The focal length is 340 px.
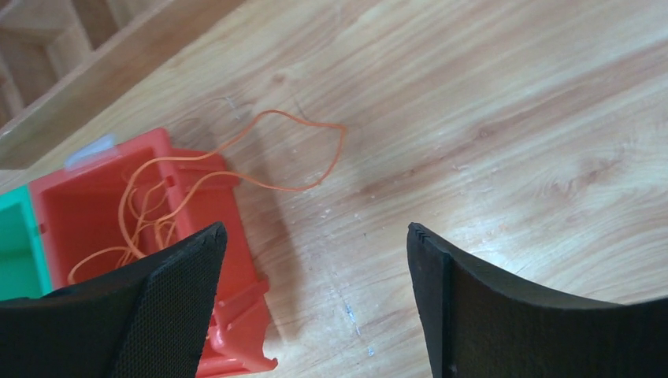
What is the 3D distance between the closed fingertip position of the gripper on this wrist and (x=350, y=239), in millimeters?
113

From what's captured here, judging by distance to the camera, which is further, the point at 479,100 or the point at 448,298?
the point at 479,100

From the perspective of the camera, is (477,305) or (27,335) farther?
(477,305)

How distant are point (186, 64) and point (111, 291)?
0.267 m

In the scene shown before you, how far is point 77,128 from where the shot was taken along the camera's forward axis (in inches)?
12.78

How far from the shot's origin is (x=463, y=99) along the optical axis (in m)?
0.235

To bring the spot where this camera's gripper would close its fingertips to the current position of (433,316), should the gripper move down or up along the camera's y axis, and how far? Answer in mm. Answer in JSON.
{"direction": "down", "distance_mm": 23}

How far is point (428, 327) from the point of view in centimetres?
11.8

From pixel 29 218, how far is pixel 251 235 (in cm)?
15.6

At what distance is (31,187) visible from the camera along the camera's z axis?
0.777 ft

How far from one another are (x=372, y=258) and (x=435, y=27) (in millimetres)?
173

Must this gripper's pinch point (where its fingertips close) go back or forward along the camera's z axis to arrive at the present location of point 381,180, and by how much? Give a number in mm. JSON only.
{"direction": "forward", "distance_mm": 102}

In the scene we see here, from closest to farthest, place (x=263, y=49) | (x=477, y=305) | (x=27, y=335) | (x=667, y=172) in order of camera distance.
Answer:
(x=27, y=335)
(x=477, y=305)
(x=667, y=172)
(x=263, y=49)

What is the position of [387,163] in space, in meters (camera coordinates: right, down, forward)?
(0.041, -0.017, 0.250)

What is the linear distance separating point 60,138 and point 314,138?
0.844 ft

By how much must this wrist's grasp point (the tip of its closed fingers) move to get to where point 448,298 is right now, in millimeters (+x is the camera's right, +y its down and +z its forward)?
(40, 13, -52)

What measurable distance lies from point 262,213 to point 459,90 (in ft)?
0.577

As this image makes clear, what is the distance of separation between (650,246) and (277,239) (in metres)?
0.250

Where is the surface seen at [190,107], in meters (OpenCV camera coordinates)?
(-0.122, -0.069, 0.293)

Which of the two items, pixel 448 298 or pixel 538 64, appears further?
pixel 538 64

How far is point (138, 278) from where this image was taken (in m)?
0.084

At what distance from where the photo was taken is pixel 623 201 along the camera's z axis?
212 mm

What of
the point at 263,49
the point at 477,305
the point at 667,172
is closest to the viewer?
the point at 477,305

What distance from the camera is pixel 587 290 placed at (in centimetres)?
21.8

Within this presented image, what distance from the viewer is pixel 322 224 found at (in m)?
0.264

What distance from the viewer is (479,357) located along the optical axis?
3.07 inches

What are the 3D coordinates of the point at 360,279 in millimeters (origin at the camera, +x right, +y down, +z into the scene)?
(22, 70, 257)
